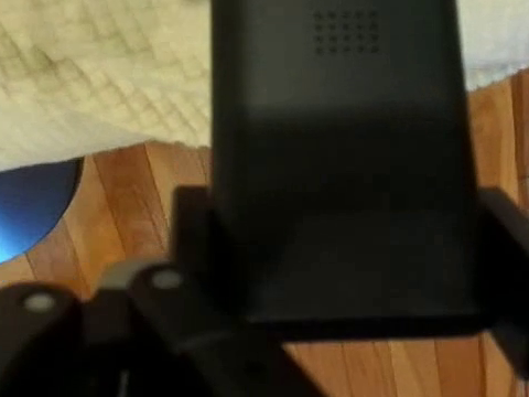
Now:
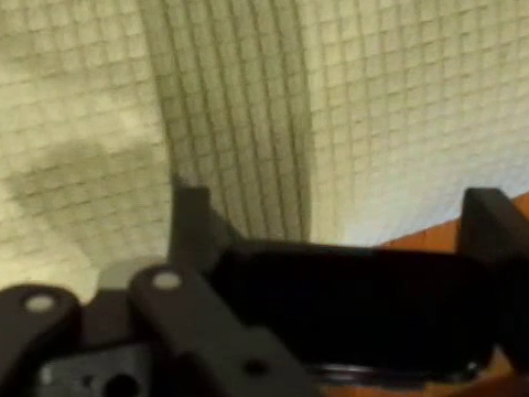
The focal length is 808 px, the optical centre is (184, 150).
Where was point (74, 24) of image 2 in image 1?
out of view
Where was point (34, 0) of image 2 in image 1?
out of view
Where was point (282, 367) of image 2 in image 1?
on the gripper
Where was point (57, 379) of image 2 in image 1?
on the gripper
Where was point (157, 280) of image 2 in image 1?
on the gripper
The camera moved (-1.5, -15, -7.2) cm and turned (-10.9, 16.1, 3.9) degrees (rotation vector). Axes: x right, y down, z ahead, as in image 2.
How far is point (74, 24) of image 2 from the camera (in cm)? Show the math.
Same point in image 1: out of view, so can't triangulate
Estimated depth ≈ 24.2 cm
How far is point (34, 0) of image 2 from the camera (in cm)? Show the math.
Same point in image 1: out of view, so can't triangulate
Estimated depth ≈ 24.1 cm
